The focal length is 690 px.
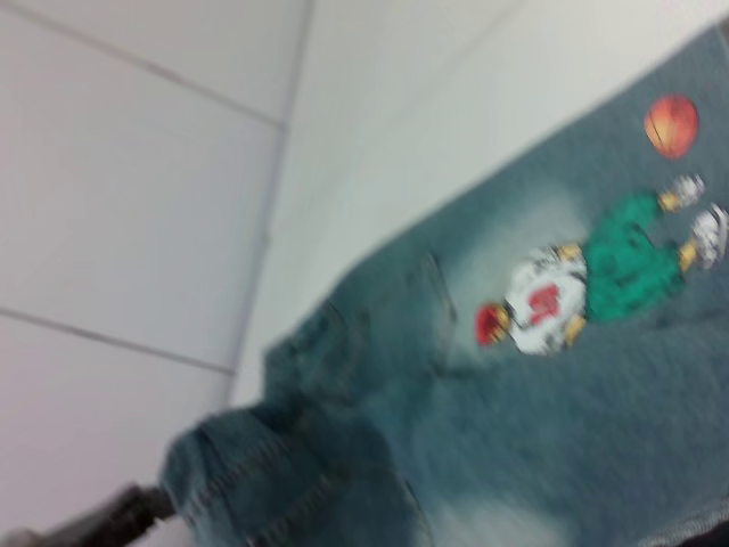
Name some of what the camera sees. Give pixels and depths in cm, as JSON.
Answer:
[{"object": "shorts", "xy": [455, 398], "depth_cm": 39.4}]

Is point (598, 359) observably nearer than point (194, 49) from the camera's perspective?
Yes

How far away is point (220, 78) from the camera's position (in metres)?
1.036

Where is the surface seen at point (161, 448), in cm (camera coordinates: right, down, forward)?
(-27.7, 22.6, 91.3)

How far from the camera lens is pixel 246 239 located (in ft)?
3.339

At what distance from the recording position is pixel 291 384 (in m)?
0.610

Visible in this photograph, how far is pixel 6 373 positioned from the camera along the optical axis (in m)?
0.843

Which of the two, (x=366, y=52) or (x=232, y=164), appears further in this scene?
(x=232, y=164)

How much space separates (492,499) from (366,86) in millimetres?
552

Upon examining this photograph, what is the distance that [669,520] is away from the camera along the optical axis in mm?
262

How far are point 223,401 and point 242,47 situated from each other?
53.4cm

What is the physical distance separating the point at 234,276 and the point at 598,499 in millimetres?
771

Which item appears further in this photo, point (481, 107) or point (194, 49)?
point (194, 49)

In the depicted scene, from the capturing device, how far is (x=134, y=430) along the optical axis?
902mm

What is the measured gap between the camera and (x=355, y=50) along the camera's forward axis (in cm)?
86.2

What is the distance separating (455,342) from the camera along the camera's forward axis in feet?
1.448

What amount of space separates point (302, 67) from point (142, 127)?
0.280 m

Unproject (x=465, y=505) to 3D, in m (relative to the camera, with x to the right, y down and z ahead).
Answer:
(0.050, 0.123, 0.373)
